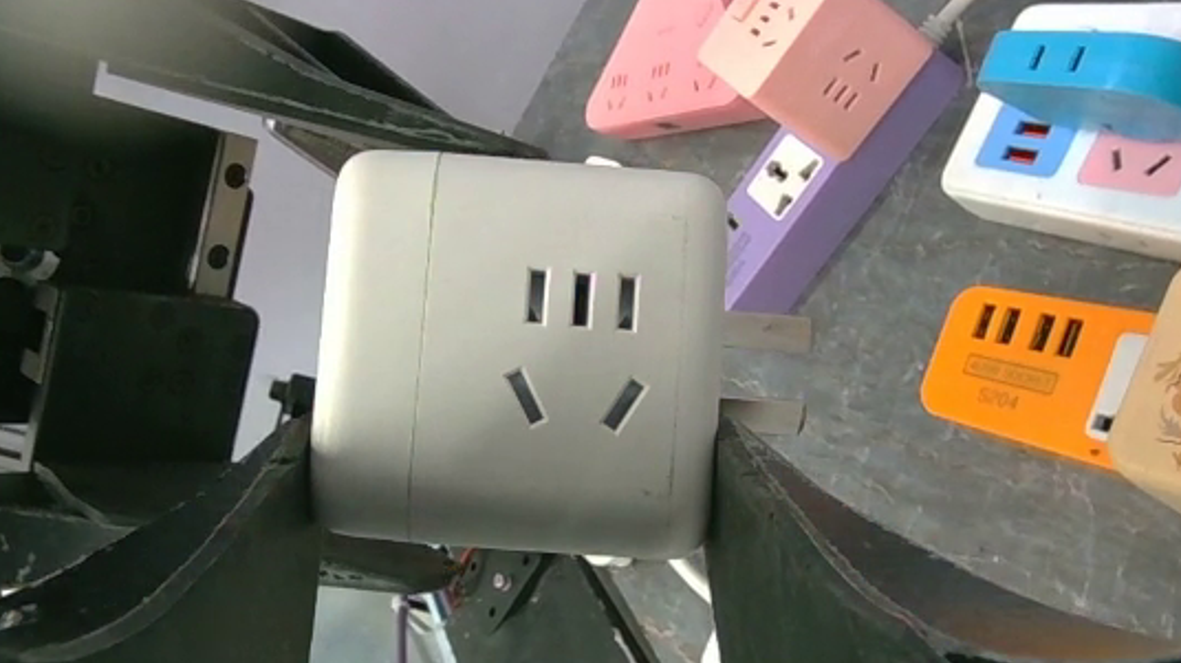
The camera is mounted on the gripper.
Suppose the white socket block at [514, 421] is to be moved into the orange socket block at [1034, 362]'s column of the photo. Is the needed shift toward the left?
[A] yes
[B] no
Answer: B
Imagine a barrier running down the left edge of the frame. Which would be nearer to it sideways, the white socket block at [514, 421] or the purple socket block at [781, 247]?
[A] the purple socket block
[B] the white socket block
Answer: B
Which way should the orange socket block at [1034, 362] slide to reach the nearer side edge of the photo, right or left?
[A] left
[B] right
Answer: B
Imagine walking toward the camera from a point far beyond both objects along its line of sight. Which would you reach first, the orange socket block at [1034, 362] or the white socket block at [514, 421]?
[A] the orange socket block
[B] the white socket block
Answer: A
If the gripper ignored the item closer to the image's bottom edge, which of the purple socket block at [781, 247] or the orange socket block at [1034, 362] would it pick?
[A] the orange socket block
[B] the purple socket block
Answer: B
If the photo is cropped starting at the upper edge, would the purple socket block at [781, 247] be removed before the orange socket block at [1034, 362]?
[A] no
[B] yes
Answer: B
